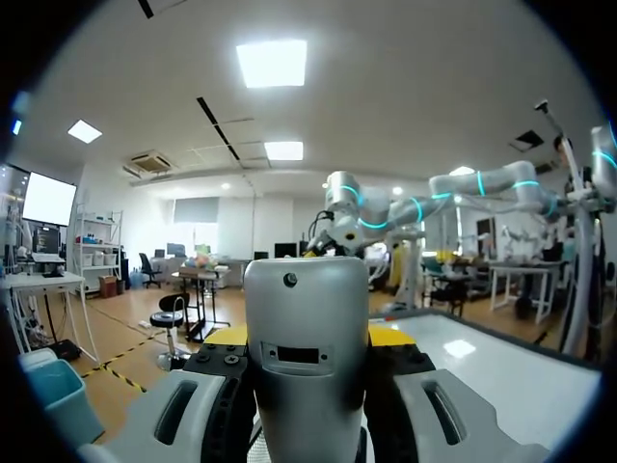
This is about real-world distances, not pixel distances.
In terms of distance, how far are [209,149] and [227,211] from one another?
2.140 m

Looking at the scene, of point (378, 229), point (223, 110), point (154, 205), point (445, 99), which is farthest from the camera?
point (154, 205)

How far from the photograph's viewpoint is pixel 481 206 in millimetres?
4180

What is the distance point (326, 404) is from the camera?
64mm

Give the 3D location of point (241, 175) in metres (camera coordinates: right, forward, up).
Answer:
(-1.441, 3.788, 1.274)

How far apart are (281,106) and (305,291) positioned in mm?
2519

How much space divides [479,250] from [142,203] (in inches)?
344.62

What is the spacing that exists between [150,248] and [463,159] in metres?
7.260

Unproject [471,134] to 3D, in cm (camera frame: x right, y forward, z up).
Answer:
(229.6, 200.0, 150.8)

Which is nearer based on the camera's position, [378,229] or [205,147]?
[378,229]

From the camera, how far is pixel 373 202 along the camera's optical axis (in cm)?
62.7

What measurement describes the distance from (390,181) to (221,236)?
4184 mm

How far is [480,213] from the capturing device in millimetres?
4214

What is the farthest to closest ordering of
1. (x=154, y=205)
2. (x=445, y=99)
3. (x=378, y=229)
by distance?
(x=154, y=205), (x=445, y=99), (x=378, y=229)

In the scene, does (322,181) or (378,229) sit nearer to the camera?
(378,229)

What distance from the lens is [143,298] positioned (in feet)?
8.894

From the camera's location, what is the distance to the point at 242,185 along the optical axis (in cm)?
441.4

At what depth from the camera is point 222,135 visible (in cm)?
249.4

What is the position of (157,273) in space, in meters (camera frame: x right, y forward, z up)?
(-3.842, 3.922, -0.860)

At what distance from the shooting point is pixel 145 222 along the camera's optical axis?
3.883 m

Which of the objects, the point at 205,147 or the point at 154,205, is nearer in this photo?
the point at 205,147

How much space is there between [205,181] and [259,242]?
1962mm

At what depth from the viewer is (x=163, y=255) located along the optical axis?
4.374 metres
